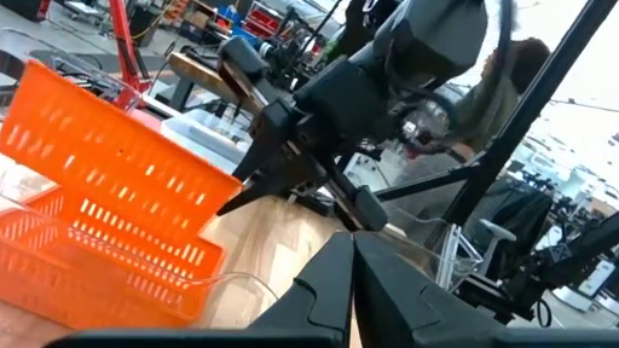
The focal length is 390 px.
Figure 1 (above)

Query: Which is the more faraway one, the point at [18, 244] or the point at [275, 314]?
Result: the point at [18, 244]
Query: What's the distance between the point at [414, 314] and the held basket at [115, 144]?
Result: 25.4 centimetres
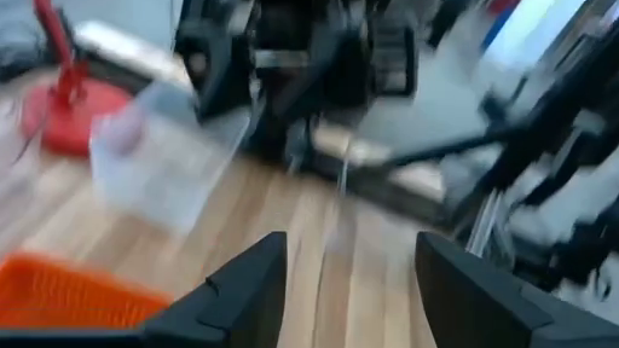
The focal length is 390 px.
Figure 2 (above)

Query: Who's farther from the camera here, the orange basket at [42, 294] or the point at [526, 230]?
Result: the point at [526, 230]
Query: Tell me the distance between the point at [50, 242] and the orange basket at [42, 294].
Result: 8.0 centimetres
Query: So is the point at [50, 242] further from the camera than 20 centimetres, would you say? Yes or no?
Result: yes
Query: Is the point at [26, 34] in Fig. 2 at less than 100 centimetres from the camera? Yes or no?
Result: yes
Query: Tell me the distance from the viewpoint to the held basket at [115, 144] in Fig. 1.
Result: 26.5 centimetres
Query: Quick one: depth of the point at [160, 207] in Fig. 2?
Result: 49.9 centimetres
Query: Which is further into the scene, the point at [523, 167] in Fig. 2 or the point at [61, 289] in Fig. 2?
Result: the point at [523, 167] in Fig. 2
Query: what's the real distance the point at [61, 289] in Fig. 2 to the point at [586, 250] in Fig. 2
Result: 79.1 centimetres
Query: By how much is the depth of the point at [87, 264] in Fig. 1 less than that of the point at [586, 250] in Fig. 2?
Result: 39.8 centimetres
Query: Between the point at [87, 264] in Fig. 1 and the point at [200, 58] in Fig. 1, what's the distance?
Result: 179.2 centimetres
